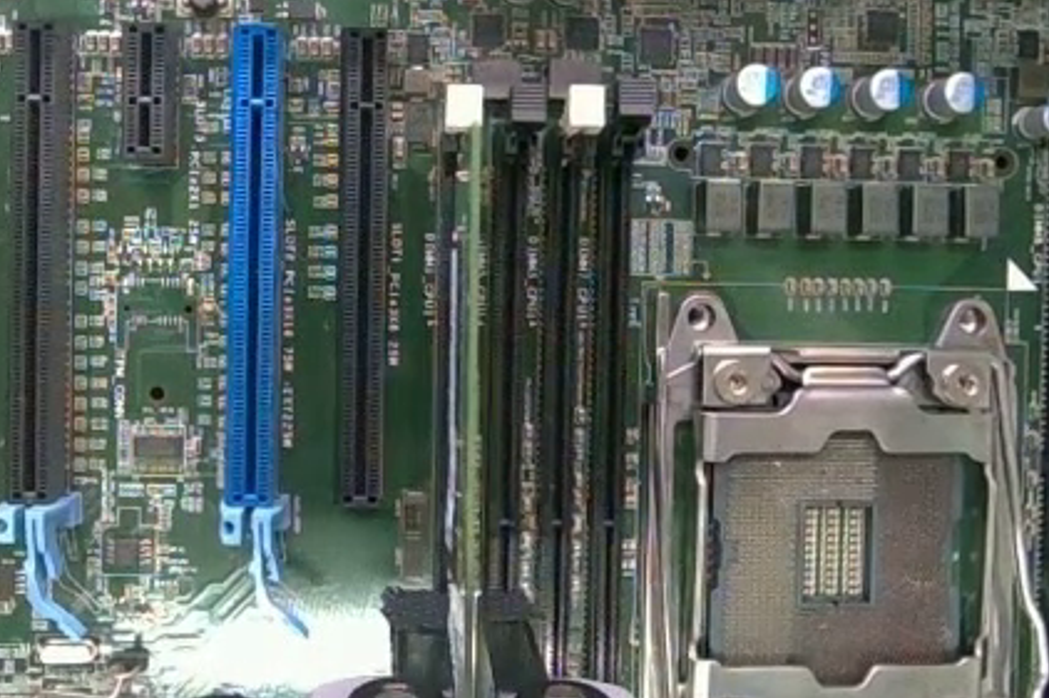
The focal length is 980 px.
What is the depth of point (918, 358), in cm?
19.3
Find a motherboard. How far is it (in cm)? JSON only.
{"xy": [232, 232], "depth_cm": 18.5}
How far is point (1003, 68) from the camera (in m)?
0.198
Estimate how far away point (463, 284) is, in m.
0.177
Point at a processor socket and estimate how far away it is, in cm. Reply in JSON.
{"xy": [856, 597], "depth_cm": 19.5}
